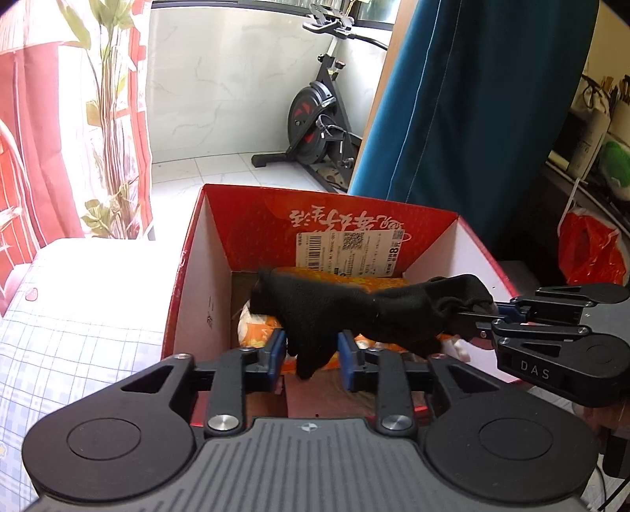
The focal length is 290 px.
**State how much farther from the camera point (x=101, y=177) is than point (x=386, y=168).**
about 8.8 centimeters

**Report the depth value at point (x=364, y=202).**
about 30.9 centimeters

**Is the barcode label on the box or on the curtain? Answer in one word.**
Box

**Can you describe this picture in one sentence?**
Black grippers are at an open red box with a dark cloth item and some orange packaging in it, in a room with curtains and an exercise bike in the background.

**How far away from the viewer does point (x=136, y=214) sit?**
about 71.4 centimeters

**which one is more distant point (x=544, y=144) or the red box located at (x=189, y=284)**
point (x=544, y=144)

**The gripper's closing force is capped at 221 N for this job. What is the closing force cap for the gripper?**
The closing force is capped at 221 N.

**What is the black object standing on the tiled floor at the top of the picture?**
It is an exercise bike.

